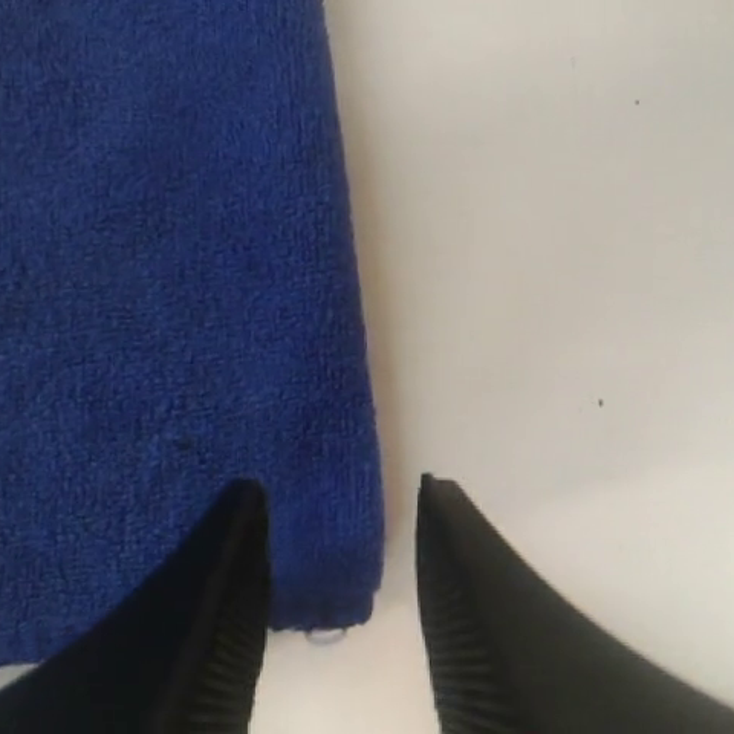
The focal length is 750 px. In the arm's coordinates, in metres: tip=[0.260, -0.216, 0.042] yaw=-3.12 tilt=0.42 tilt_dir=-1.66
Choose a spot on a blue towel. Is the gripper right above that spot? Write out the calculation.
Blue towel: pixel (106, 320)
Spot straight below the gripper: (335, 509)
Offset right in the picture ≈ -0.044 m
Offset up in the picture ≈ 0.036 m
Picture right, in the arm's axes = (cos(yaw), sin(yaw)) = (cos(-3.12), sin(-3.12)) = (-1.000, -0.022)
Picture up, in the arm's axes = (-sin(yaw), cos(yaw)) = (0.022, -1.000)
Move = offset right · picture right + offset up · picture up = -0.044 · (-1.000, -0.022) + 0.036 · (0.022, -1.000) = (0.045, -0.035) m
Target = tip + move = (0.260, -0.216) + (0.045, -0.035) = (0.305, -0.251) m
Length of the move = √(0.045² + (-0.035)²) = 0.057 m
Lined up (within 0.02 m)? 0.057 ≥ 0.02, so no
